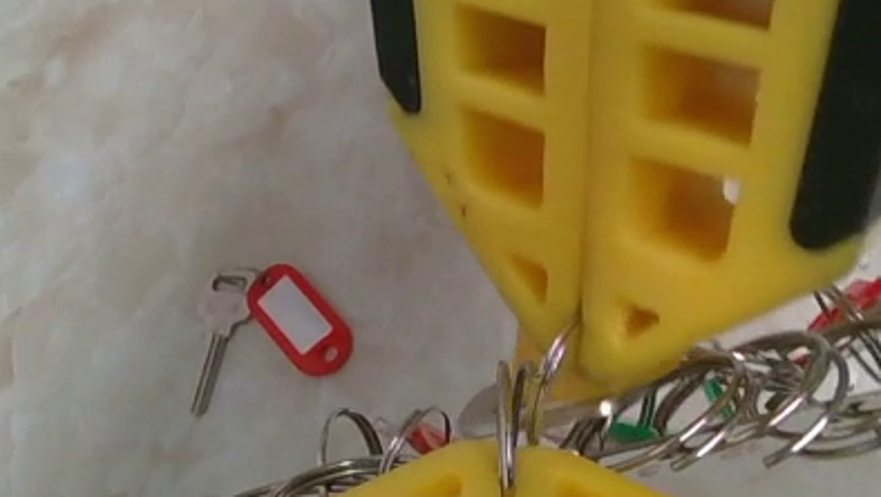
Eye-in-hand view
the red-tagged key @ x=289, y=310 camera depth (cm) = 30.9
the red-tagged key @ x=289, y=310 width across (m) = 0.022
